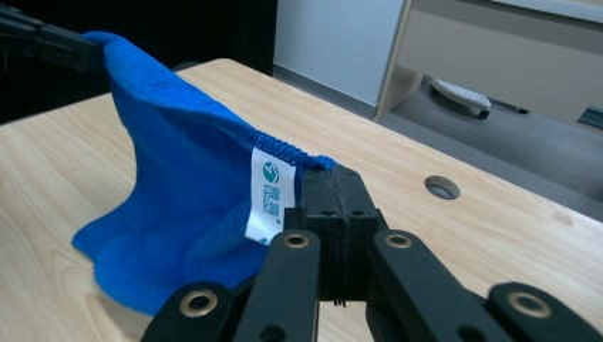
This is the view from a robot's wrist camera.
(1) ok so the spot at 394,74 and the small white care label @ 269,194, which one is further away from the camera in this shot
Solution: The spot at 394,74.
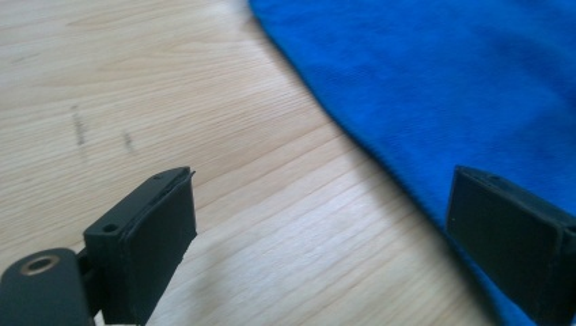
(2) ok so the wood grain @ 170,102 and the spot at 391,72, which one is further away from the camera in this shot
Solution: The spot at 391,72.
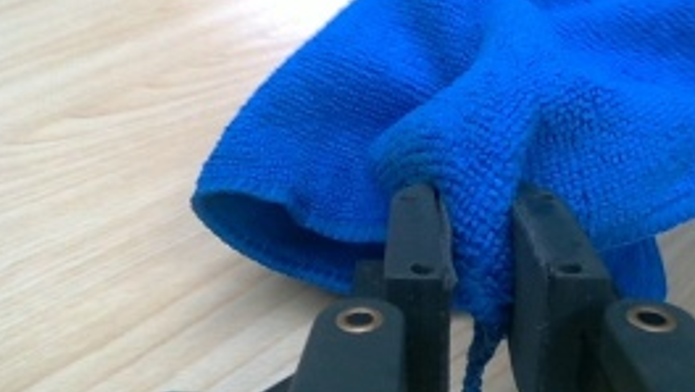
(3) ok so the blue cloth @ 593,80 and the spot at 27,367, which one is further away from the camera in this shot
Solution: The spot at 27,367.
